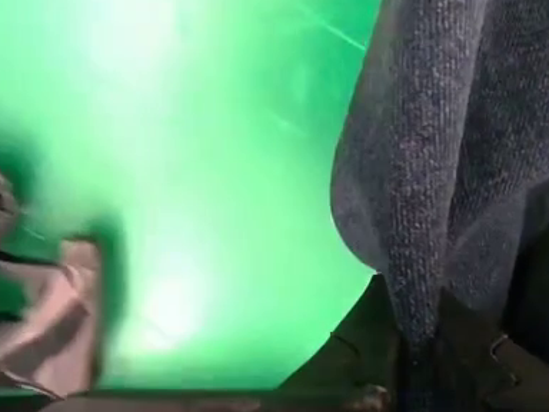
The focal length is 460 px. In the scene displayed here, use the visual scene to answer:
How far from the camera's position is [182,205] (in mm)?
218

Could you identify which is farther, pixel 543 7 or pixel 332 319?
pixel 332 319

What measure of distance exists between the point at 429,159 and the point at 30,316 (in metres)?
0.18

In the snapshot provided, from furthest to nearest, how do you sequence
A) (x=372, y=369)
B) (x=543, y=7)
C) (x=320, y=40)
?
(x=320, y=40) > (x=543, y=7) > (x=372, y=369)

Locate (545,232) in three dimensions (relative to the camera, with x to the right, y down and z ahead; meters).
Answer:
(0.083, 0.008, 0.132)

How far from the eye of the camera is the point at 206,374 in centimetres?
25.0

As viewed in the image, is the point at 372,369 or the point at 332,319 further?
the point at 332,319

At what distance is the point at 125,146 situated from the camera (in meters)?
0.21

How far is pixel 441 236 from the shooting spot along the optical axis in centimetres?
8.6

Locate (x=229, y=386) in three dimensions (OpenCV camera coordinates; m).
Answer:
(-0.024, 0.098, 0.254)

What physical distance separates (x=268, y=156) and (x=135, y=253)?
0.08 meters

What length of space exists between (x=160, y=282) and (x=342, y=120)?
11.5 cm

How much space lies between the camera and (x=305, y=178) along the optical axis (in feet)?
0.71

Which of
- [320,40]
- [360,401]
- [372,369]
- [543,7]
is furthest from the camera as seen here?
[320,40]

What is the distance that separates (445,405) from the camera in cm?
6.6

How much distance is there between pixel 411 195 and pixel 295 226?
0.462 ft

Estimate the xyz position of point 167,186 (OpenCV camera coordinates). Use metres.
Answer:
(-0.046, -0.008, 0.214)

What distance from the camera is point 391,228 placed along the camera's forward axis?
8.7 centimetres

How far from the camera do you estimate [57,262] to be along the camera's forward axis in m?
0.22

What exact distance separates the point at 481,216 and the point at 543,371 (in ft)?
0.20

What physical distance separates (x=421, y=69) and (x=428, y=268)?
0.123ft

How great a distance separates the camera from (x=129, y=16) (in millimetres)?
190

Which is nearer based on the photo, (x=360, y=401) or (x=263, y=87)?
(x=360, y=401)
